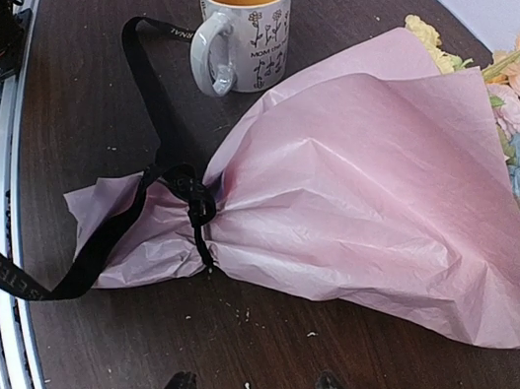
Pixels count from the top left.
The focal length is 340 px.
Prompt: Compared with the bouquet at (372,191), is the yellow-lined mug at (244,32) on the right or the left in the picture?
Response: left

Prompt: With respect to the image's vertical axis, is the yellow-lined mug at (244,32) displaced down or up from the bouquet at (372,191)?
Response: up

